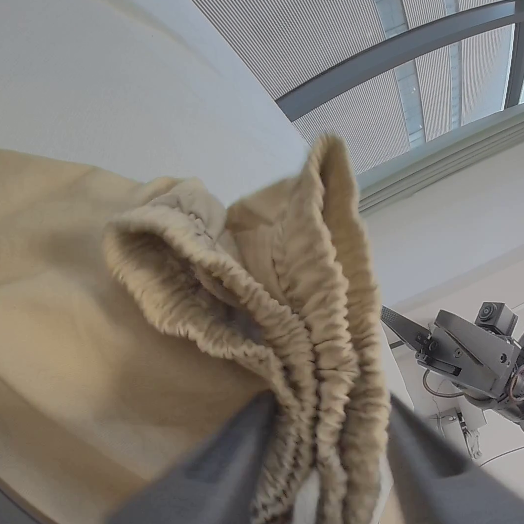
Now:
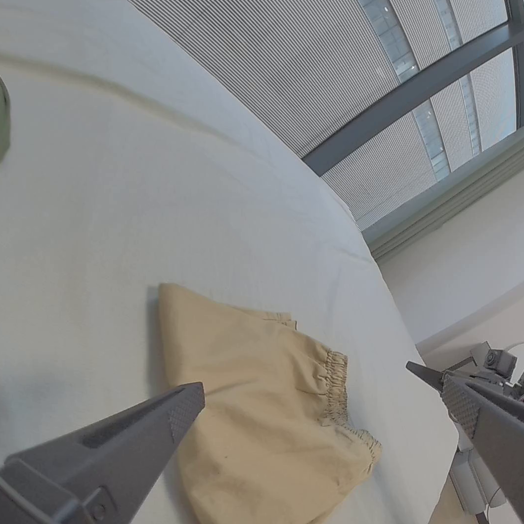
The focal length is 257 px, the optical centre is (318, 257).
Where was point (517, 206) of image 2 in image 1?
[489, 187]
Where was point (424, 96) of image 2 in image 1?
[410, 55]
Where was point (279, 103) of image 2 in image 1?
[253, 38]
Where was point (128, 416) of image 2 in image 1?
on the gripper
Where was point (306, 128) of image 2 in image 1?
[283, 74]
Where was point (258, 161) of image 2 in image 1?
[214, 80]
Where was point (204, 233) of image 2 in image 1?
[113, 117]
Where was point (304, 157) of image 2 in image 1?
[277, 99]
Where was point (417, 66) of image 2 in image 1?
[408, 24]
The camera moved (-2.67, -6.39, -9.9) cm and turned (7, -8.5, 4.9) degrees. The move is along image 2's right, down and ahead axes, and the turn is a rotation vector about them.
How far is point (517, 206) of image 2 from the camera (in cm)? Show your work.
Match in image 1: (489, 187)
Lens distortion: too large to triangulate
Depth by eye ≈ 173.0 cm
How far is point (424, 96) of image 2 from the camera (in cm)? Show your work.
Match in image 1: (410, 55)
Lens distortion: too large to triangulate
Depth by eye ≈ 118.7 cm
